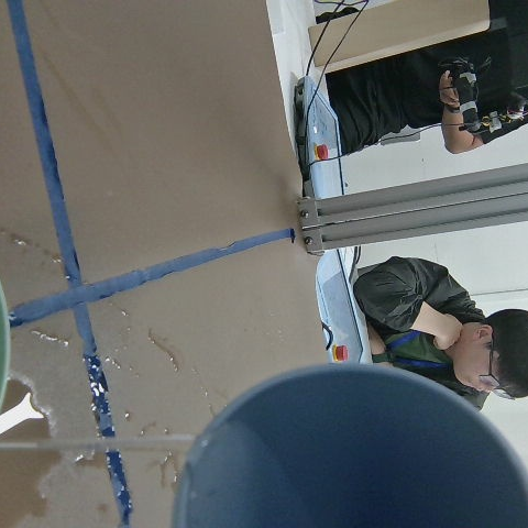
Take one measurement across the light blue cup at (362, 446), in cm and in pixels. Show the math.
Real span ≈ 9.5 cm
Endpoints: (193, 446), (509, 446)
Span in pixels = 509 − 193 = 316 px
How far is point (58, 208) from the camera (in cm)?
26.4
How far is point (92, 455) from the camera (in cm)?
26.4
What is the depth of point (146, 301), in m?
0.323
